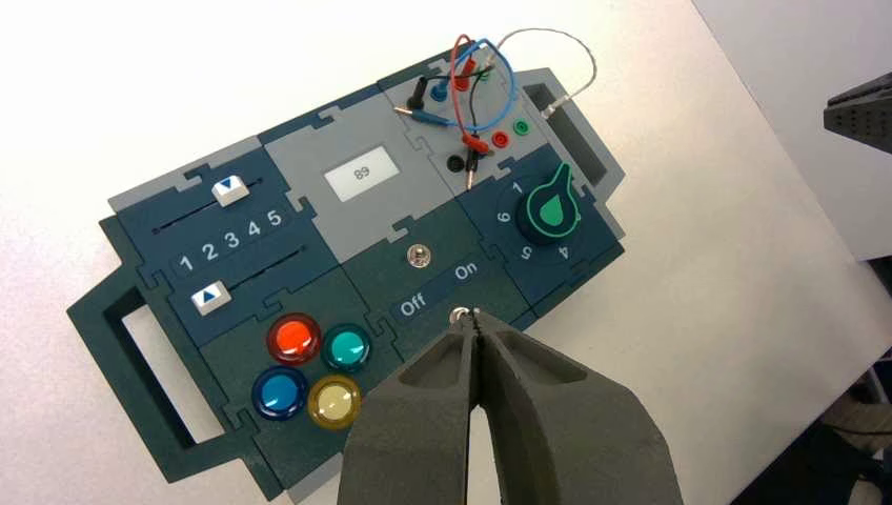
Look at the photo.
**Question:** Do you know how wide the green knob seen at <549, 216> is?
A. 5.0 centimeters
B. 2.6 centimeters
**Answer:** A. 5.0 centimeters

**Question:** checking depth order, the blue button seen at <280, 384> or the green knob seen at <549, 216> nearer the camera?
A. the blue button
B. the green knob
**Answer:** A. the blue button

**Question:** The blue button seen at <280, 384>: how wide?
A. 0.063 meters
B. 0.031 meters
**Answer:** B. 0.031 meters

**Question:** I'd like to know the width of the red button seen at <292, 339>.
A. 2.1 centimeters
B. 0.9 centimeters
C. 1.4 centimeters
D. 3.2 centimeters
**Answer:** D. 3.2 centimeters

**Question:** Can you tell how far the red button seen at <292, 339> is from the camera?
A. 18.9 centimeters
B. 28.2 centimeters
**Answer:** B. 28.2 centimeters

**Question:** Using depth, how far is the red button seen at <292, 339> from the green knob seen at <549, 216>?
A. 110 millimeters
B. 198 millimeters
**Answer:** B. 198 millimeters

